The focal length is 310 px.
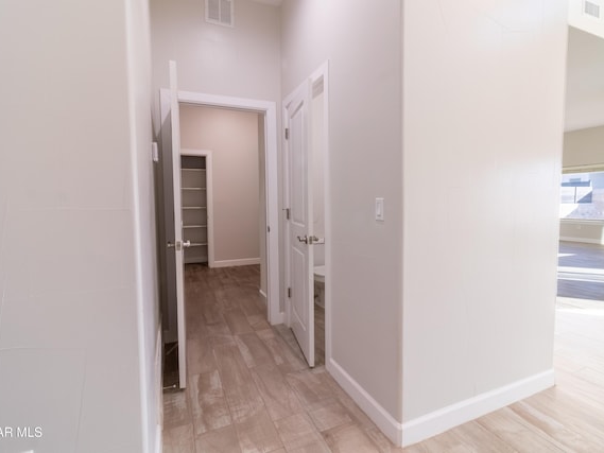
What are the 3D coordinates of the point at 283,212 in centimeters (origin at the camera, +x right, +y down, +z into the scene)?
(-18, -14, 307)

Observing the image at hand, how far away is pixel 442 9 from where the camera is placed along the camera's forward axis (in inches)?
60.3

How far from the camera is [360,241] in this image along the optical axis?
6.06 feet

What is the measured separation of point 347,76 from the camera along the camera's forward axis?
6.30 feet

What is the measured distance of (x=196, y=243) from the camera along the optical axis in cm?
614

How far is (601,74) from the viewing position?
437 cm

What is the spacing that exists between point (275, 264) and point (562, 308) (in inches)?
130

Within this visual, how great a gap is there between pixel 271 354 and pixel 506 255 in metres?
1.87

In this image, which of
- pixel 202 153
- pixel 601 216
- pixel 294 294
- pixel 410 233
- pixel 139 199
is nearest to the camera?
pixel 139 199

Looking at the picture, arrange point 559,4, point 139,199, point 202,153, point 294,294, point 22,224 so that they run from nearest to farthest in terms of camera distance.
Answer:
point 22,224 → point 139,199 → point 559,4 → point 294,294 → point 202,153

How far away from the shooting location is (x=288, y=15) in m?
2.83

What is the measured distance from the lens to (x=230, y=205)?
235 inches

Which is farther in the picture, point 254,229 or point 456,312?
point 254,229

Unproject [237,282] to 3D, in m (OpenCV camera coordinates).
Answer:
(-0.99, 0.86, 4.76)

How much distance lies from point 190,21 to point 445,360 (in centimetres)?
319

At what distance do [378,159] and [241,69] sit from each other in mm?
1931

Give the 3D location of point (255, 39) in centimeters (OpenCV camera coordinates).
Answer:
(-44, -177, 295)

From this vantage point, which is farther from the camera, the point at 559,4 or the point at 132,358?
the point at 559,4

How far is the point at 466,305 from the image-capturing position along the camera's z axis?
1715 millimetres

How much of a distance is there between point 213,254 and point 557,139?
5.22m

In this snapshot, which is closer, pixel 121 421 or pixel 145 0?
pixel 121 421

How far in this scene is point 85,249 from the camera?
3.15 feet

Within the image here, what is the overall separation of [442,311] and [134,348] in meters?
1.44
